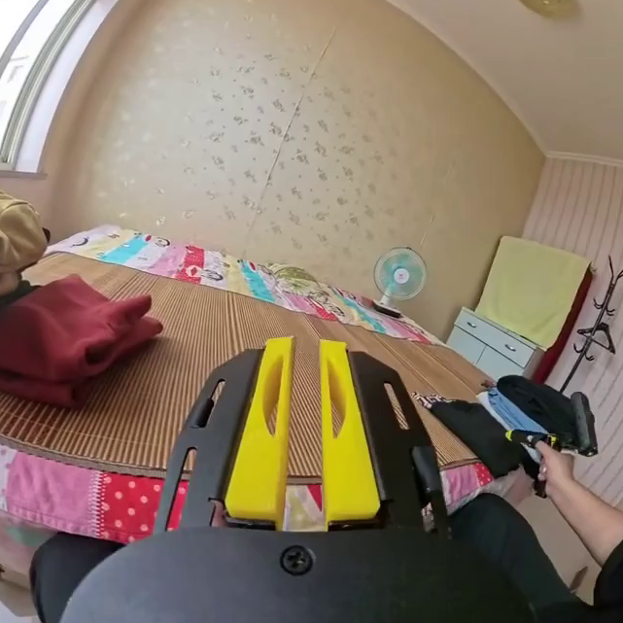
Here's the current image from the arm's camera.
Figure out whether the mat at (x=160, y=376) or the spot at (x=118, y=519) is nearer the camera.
the spot at (x=118, y=519)
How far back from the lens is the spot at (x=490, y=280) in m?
2.92 metres
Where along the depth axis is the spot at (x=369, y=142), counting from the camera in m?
2.13 metres
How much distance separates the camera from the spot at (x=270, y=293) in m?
1.55 metres
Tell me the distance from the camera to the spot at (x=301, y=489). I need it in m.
0.36 metres
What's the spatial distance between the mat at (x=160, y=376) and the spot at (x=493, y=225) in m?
3.62 metres
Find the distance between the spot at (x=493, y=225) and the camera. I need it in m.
2.84 metres
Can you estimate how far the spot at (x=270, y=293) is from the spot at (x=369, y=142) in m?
1.66 metres
